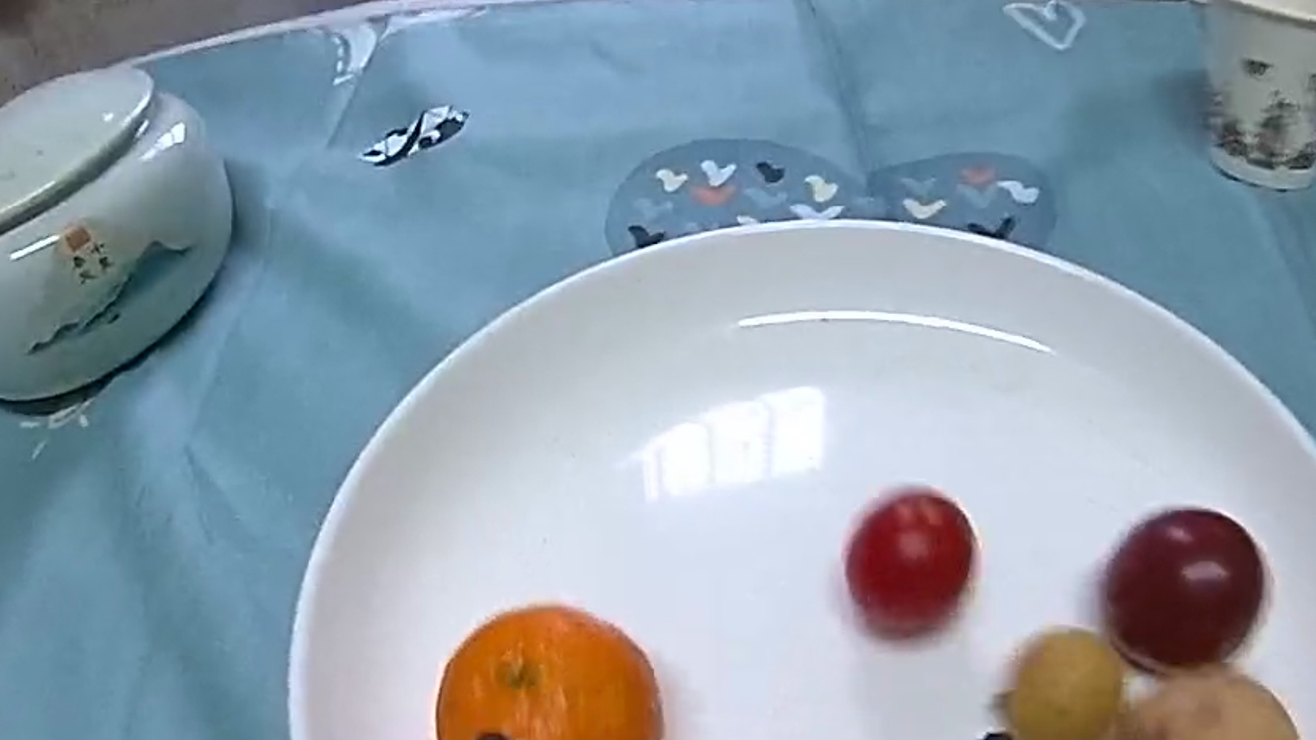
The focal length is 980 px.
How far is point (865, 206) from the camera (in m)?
0.346
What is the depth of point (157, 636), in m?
0.228
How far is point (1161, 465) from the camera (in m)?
0.249
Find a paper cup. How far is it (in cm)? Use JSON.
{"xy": [1280, 43], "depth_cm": 31.5}
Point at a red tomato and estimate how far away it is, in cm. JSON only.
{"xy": [911, 558], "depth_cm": 20.8}
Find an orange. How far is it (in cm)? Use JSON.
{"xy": [550, 680], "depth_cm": 17.9}
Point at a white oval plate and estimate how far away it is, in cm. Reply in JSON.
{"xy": [664, 444], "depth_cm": 26.4}
